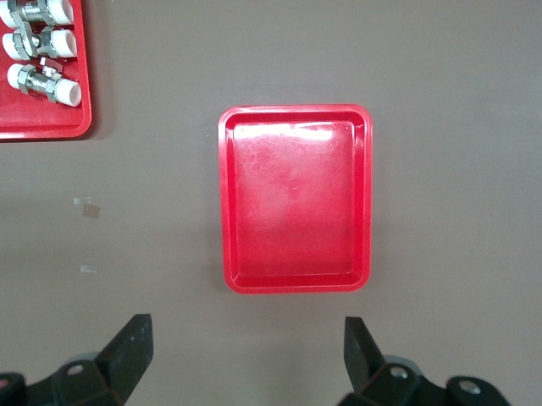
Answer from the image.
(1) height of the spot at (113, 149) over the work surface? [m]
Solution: 0.000
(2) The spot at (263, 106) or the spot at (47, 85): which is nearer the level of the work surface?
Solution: spot at (263, 106)
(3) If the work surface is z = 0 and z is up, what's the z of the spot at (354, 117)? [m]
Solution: 0.018
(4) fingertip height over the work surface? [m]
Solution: 0.446
